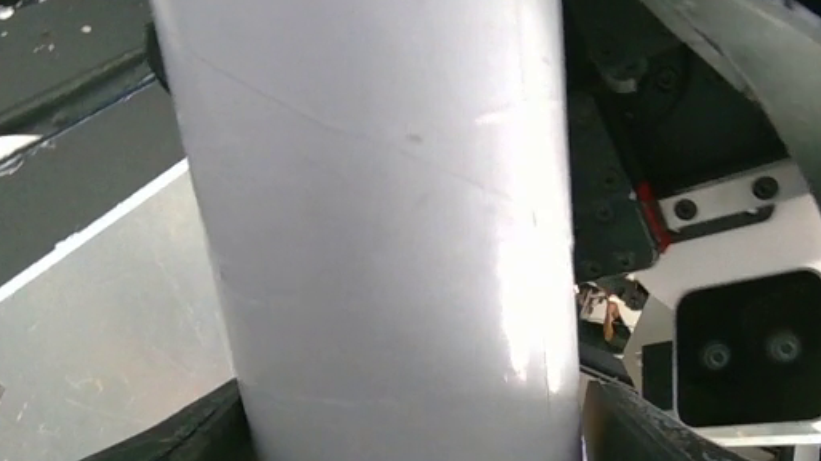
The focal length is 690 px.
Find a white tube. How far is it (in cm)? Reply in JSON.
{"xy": [359, 28], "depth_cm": 8.7}
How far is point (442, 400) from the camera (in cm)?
10.2
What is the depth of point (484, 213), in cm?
9.8
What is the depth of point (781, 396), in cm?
18.1
